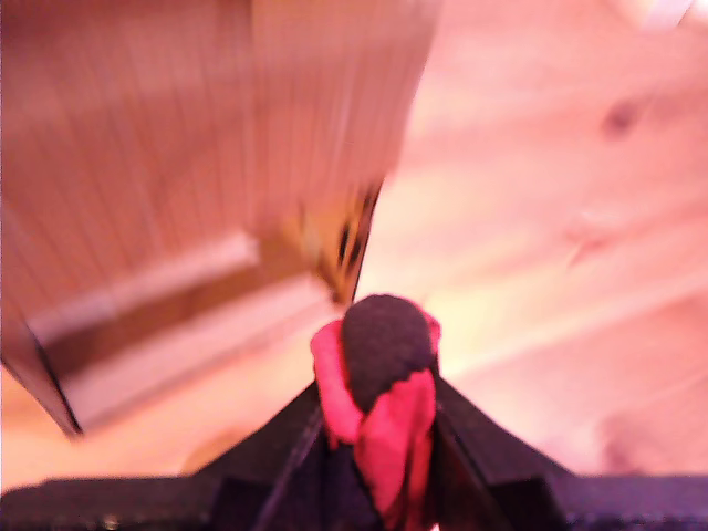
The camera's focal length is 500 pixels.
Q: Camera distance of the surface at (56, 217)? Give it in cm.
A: About 12.2 cm
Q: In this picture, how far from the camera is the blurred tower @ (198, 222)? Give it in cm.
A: About 15.1 cm
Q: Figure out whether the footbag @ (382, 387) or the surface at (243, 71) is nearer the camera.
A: The footbag @ (382, 387)
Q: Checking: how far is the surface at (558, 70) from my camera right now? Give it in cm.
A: About 43.3 cm
